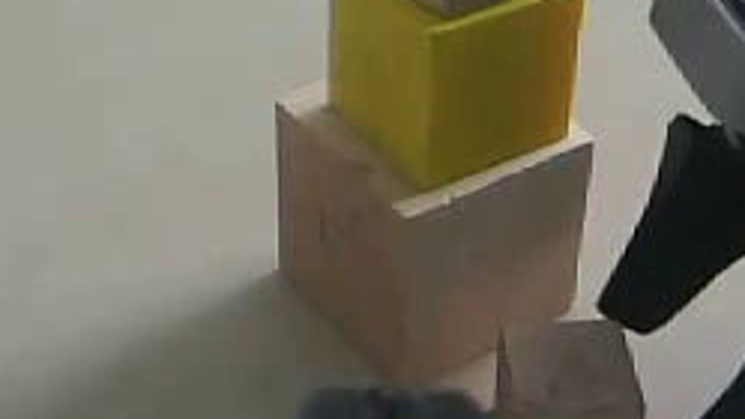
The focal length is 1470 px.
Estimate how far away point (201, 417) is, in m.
0.498
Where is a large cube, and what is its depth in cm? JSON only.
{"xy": [414, 276], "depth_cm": 47.9}
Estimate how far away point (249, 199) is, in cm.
59.3
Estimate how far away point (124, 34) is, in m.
0.693
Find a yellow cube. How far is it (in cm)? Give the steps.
Pixel: (456, 97)
Edges: (331, 65), (572, 90)
Apparent span = sqrt((572 - 331)**2 + (90 - 65)**2) = 242 px
Real span ~ 8.1 cm
Depth = focal length * real span / apparent span = 1470 * 8.1 / 242 = 49.2 cm
